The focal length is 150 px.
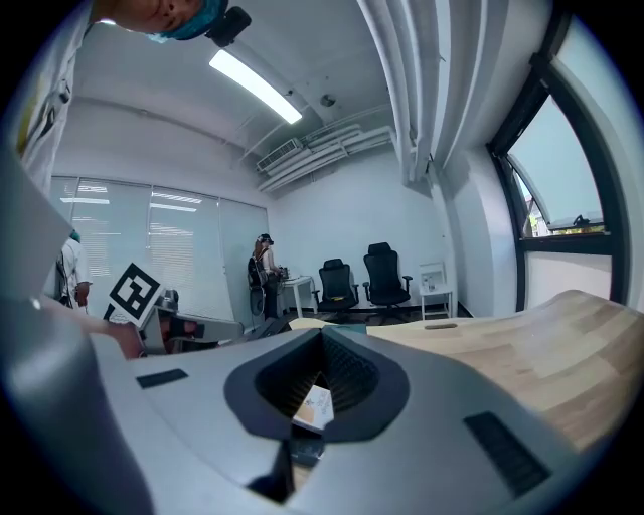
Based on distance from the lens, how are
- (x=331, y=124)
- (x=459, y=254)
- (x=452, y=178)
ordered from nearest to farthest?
1. (x=452, y=178)
2. (x=459, y=254)
3. (x=331, y=124)

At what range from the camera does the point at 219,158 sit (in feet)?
7.604

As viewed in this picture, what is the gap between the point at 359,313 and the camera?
2.478m

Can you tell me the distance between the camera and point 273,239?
3.403m

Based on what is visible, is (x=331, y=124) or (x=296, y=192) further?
(x=296, y=192)

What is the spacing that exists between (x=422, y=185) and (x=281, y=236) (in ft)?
9.393

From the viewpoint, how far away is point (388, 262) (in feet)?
7.240

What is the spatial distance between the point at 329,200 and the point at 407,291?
2.024 metres

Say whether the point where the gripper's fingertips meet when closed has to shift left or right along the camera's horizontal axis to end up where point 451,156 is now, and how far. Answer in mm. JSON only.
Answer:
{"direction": "right", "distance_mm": 1425}

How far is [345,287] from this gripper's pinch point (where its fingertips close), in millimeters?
2334

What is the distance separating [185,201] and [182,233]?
1.704 feet

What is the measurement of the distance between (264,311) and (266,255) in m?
0.920

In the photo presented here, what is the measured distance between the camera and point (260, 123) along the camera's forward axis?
2058 mm

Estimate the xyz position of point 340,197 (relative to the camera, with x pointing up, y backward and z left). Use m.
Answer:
(1.028, -2.667, -0.339)

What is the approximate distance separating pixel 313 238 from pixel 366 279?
4.086ft

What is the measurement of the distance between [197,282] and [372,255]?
272.8 centimetres

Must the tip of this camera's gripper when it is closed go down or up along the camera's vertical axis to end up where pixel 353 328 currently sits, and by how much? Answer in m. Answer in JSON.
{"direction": "down", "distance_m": 0.189}

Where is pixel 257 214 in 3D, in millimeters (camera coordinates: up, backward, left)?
(837, -3046, 1382)

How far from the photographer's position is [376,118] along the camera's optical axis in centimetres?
200.5

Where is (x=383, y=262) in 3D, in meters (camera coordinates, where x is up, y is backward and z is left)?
(-0.124, -2.227, -0.946)

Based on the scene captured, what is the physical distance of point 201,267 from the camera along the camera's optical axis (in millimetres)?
2001

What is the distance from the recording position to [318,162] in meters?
2.444

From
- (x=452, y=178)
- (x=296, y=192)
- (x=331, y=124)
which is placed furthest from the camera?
(x=296, y=192)

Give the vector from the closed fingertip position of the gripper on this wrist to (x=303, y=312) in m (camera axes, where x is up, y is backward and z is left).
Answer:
(-1.148, -2.889, 0.375)

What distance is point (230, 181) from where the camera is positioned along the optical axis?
2538 millimetres

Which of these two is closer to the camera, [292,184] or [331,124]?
[331,124]
